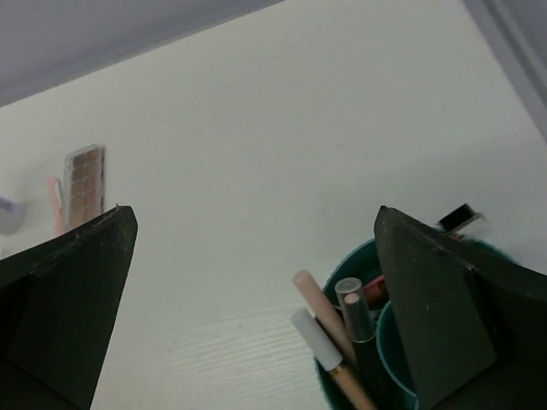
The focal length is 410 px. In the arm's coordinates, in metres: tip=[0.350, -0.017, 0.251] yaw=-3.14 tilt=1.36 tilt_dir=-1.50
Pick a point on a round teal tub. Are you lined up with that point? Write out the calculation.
Round teal tub: pixel (342, 269)
Spot straight below the gripper: (325, 289)
Offset right in the picture ≈ 0.010 m
Offset up in the picture ≈ 0.016 m
Picture right, in the arm's axes = (cos(yaw), sin(yaw)) = (cos(-3.14), sin(-3.14)) = (-1.000, -0.002)
Picture up, in the arm's axes = (-sin(yaw), cos(yaw)) = (0.002, -1.000)
Move = offset right × picture right + offset up × picture up = 0.010 × (-1.000, -0.002) + 0.016 × (0.002, -1.000) = (-0.010, -0.016) m
Target = tip + move = (0.350, -0.017) + (-0.010, -0.016) = (0.340, -0.033) m
Distance to move = √((-0.010)² + (-0.016)²) = 0.019 m
Lined up (within 0.02 m)? 0.019 < 0.02, so yes
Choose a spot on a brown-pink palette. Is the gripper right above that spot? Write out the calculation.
Brown-pink palette: pixel (84, 184)
Spot straight below the gripper: (325, 289)
Offset right in the picture ≈ -0.311 m
Offset up in the picture ≈ 0.163 m
Picture right, in the arm's axes = (cos(yaw), sin(yaw)) = (cos(-3.14), sin(-3.14)) = (-1.000, -0.002)
Picture up, in the arm's axes = (-sin(yaw), cos(yaw)) = (0.002, -1.000)
Move = offset right × picture right + offset up × picture up = -0.311 × (-1.000, -0.002) + 0.163 × (0.002, -1.000) = (0.311, -0.162) m
Target = tip + move = (0.350, -0.017) + (0.311, -0.162) = (0.661, -0.179) m
Distance to move = √(0.311² + (-0.162)²) = 0.351 m
Lined up (within 0.02 m)? 0.351 ≥ 0.02, so no
